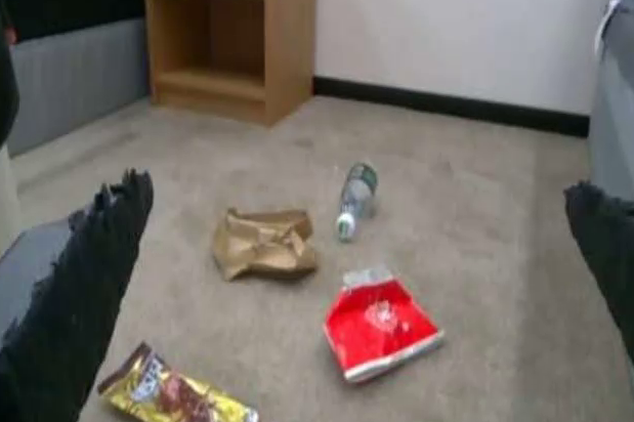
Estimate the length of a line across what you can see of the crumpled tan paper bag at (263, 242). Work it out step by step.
Real size ≈ 16.4 cm
Edge pixels: (212, 244), (310, 242)
Size in pixels = √((310 − 212)² + (244 − 242)²) = 98 px
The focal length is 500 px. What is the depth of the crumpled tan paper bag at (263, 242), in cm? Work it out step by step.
Depth = focal length × real size ÷ size in pixels = 500 × 16.4 ÷ 98 = 83.7 cm
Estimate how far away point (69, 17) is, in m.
1.284
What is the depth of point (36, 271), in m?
0.081
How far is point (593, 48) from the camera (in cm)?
131.3
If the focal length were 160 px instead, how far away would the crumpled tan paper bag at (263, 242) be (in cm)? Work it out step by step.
Depth = focal length × real size ÷ size in pixels = 160 × 16.4 ÷ 98 = 26.8 cm
